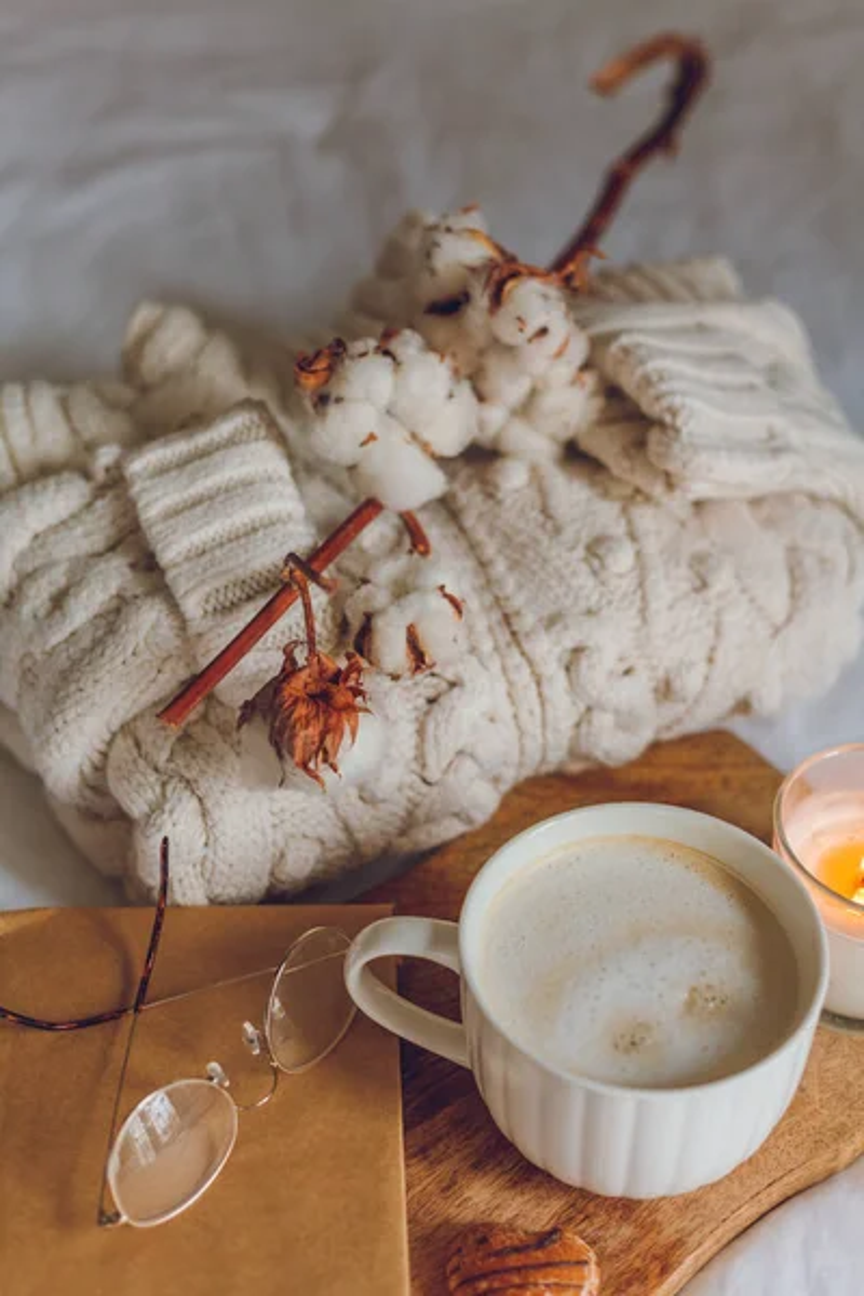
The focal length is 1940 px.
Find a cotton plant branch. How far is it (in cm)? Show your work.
Position in the image: (368, 508)
Endpoints: (245, 716), (679, 35)
Span in the image = √((679 - 245)² + (716 - 35)²) = 808 px
True span ≈ 26.6 cm
Depth = focal length · true span / span in the image = 1940 · 26.6 / 808 = 63.9 cm
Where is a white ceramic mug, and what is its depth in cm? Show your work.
Position in the image: (592, 1107)
Endpoints: (346, 960), (800, 1076)
Span in the image = √((800 - 346)² + (1076 - 960)²) = 469 px
True span ≈ 12.8 cm
Depth = focal length · true span / span in the image = 1940 · 12.8 / 469 = 52.9 cm
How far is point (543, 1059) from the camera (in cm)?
51.4
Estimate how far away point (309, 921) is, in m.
0.620
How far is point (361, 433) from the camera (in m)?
0.607
